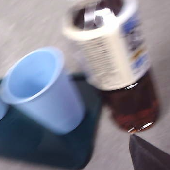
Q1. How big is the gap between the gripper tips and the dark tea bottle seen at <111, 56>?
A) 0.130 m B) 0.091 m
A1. B

